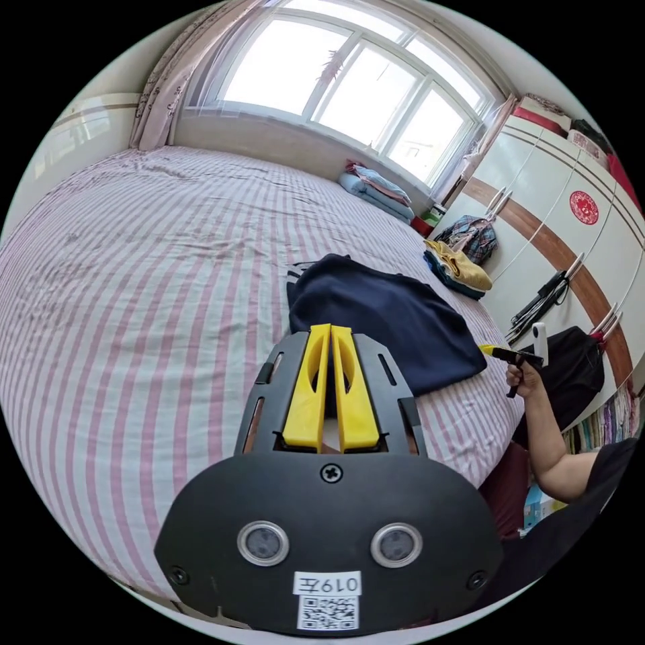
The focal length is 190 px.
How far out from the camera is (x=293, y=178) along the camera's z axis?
107.9 cm

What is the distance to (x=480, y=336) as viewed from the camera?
0.680m

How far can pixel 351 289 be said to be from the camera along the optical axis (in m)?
0.427

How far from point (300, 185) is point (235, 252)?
3.123 ft

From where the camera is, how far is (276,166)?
1.253 metres

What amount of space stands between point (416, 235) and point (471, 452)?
161.1 cm

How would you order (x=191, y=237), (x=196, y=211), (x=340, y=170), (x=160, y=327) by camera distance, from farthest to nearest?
(x=340, y=170)
(x=196, y=211)
(x=191, y=237)
(x=160, y=327)

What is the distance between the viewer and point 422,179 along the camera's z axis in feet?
6.997

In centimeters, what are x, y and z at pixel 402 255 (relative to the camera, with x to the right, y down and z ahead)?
(38.8, -35.7, 86.6)

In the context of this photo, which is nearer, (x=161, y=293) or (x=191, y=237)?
(x=161, y=293)

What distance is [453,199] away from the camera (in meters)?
2.022

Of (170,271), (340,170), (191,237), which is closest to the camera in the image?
(170,271)

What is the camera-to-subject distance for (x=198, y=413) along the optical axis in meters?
0.184

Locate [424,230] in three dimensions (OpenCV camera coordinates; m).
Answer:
(1.366, -1.318, 2.198)

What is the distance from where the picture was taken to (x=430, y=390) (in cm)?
34.2

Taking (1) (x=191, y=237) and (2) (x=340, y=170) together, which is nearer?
(1) (x=191, y=237)

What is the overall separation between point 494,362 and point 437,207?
2541 millimetres

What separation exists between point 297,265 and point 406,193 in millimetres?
2491

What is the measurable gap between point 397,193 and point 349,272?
1.653 meters

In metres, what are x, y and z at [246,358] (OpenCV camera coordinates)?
(-0.114, 0.045, 0.256)

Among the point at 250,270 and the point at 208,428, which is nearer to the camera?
the point at 208,428

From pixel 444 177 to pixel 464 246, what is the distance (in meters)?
1.570

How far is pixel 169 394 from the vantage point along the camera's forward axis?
17.9 cm
